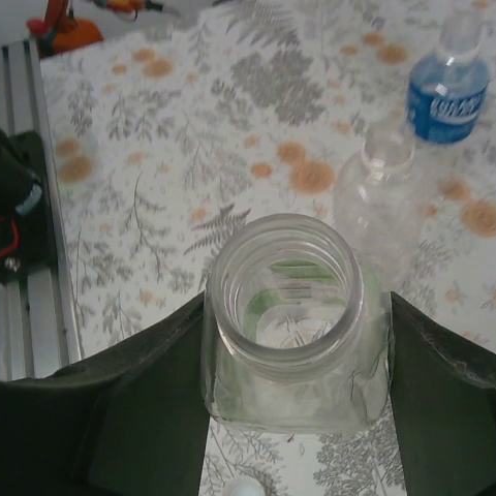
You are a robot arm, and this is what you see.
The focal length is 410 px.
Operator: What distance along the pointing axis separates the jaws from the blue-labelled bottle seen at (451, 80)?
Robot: about 0.207 meters
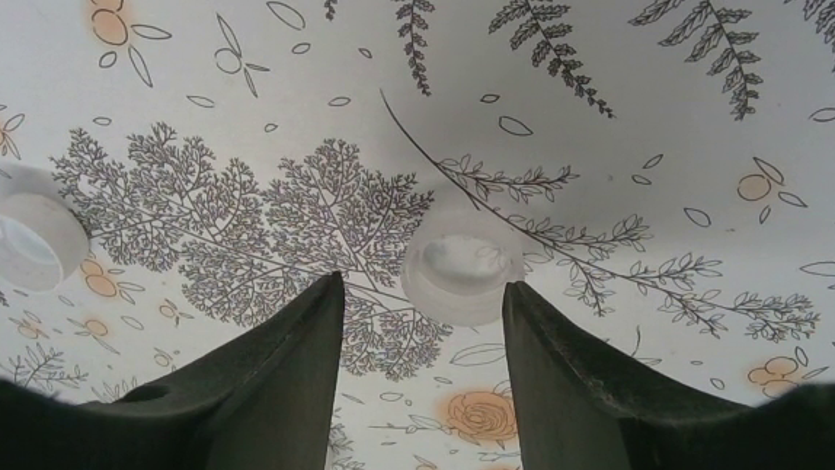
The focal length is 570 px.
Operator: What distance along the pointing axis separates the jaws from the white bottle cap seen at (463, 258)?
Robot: about 0.014 meters
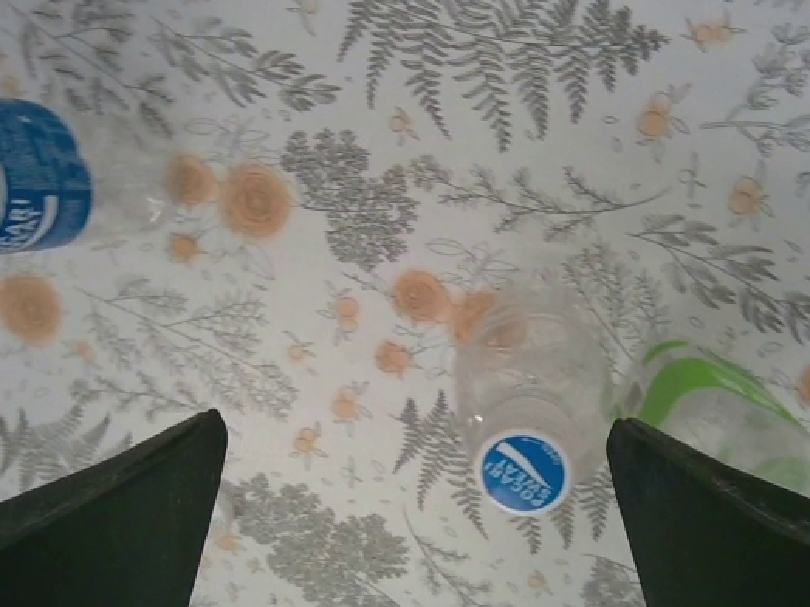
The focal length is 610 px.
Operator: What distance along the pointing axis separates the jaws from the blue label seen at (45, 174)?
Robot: about 0.134 meters
